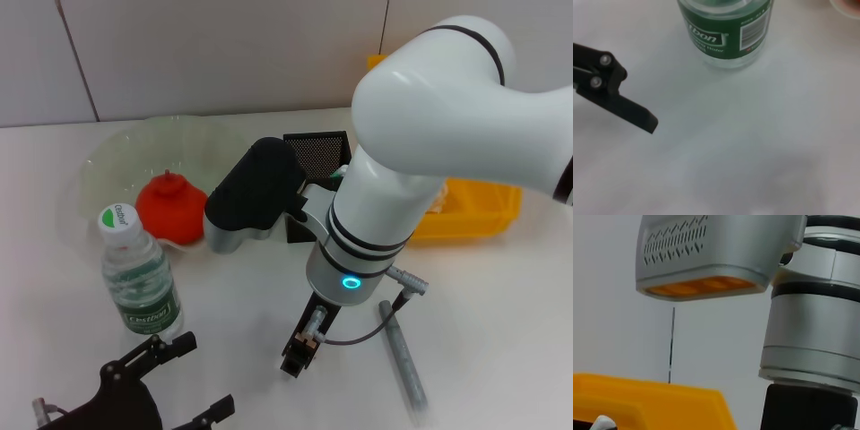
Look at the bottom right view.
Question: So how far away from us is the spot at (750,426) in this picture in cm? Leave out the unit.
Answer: 88.0

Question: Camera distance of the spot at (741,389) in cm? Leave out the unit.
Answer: 88.6

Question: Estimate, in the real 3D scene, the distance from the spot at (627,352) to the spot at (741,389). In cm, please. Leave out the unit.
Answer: 19.0

